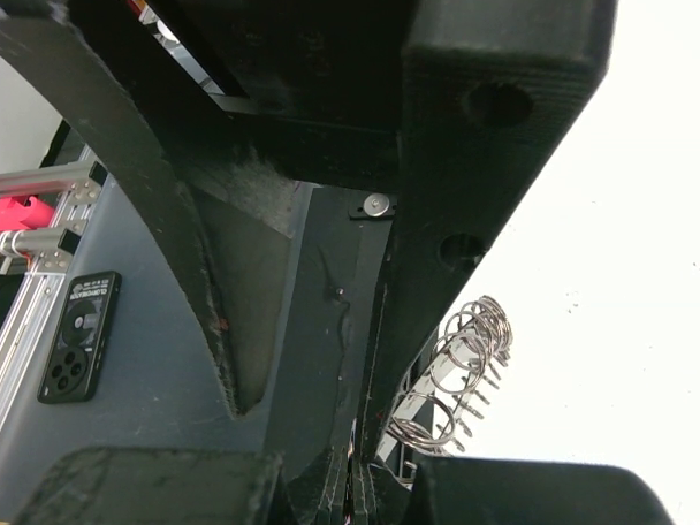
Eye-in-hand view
Query: What's the depth of the black remote at column 76, row 336 in this frame? Give it in centimetres.
Result: Around 54.8 cm
Query: Estimate how far from the lens the spot at column 499, row 286 is. Give it in centimetres.
Result: Around 42.1 cm
Query: What depth does the camera see the spot at column 61, row 424 at? Give it in centimetres.
Result: Around 53.6 cm
Query: How far from the camera would you say the spot at column 307, row 69 is? Give it in centimetres.
Result: Around 8.5 cm
Query: Length of the straight line joining the spot at column 403, row 218 and the black remote at column 76, row 336? Give it in centimetres.
Result: Around 59.2 cm
Query: What distance is the spot at column 653, row 302 from the camera at? Give it in centimetres.
Result: Around 36.8 cm
Query: Tell me the distance between the spot at column 61, row 424 and the spot at column 499, row 286. Give it in centimetres.
Result: Around 52.5 cm
Query: The spot at column 403, row 218 and the spot at column 274, row 255: which of them is farther from the lens?
Result: The spot at column 274, row 255
